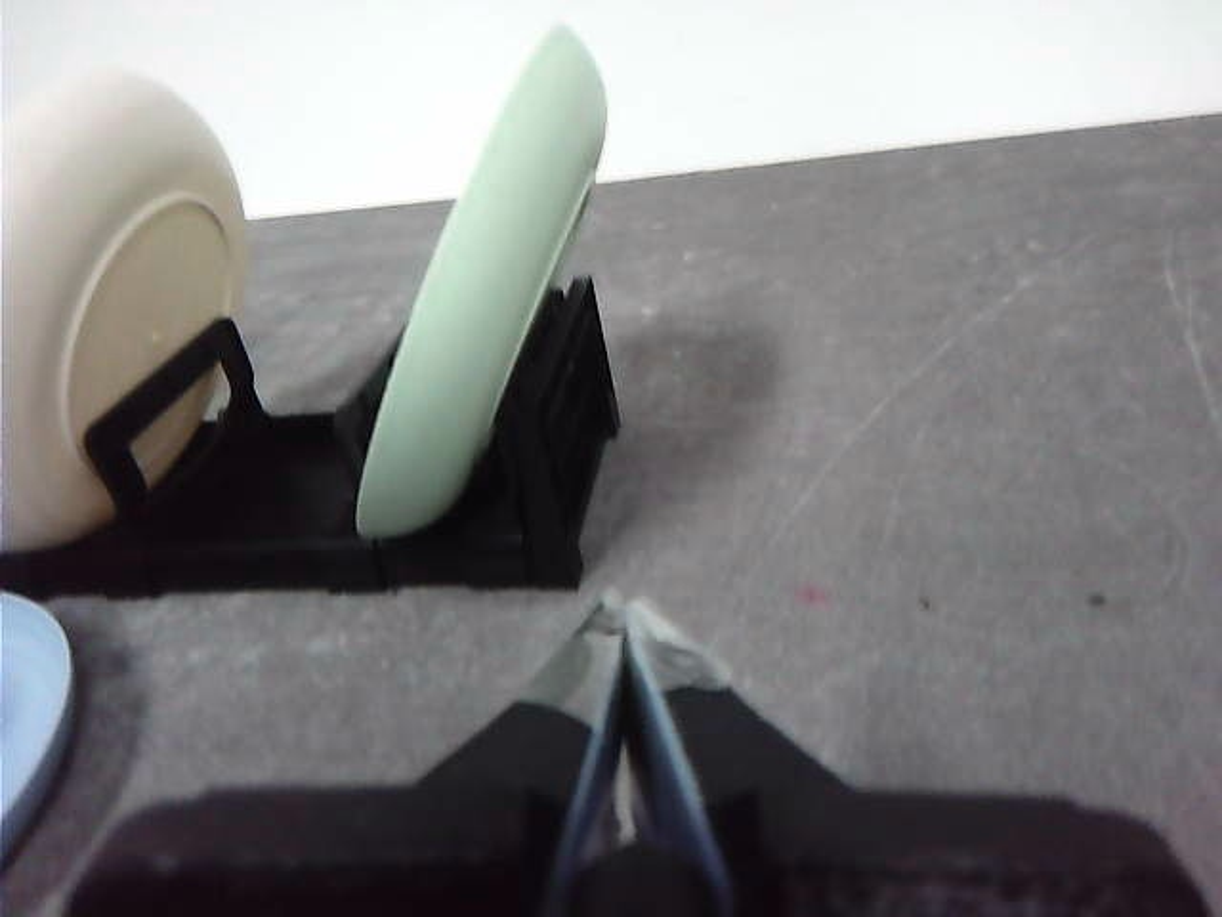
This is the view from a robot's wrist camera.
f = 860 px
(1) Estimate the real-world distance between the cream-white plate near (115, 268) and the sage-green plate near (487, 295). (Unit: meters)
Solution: 0.160
